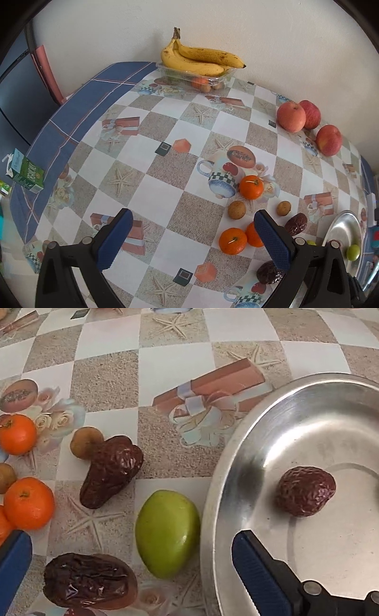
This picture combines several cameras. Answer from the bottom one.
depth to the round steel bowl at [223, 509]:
151 millimetres
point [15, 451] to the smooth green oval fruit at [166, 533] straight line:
146 millimetres
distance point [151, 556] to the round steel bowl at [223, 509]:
48 millimetres
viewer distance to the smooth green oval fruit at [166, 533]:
143 millimetres
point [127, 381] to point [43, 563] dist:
165 millimetres
